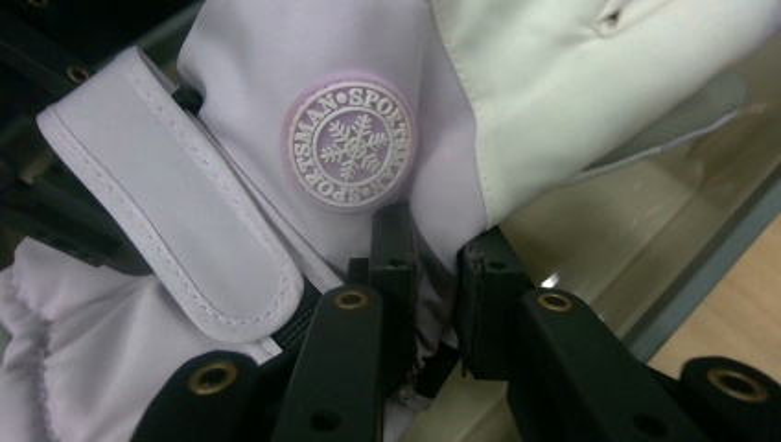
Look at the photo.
the round snowflake badge at [347, 142] width, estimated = 2.4 cm
the round snowflake badge at [347, 142] depth estimate = 7.9 cm
